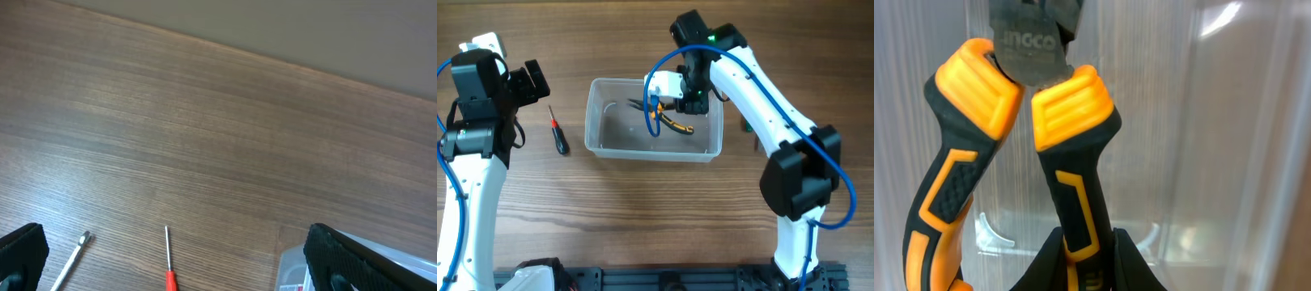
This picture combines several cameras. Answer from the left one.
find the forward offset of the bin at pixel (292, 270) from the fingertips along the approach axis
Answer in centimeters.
approx. 15.0 cm
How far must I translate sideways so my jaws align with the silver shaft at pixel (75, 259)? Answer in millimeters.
left by 117 mm
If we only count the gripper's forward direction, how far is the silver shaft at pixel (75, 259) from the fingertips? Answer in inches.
approx. 5.8 in
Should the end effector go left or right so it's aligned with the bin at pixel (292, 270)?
right
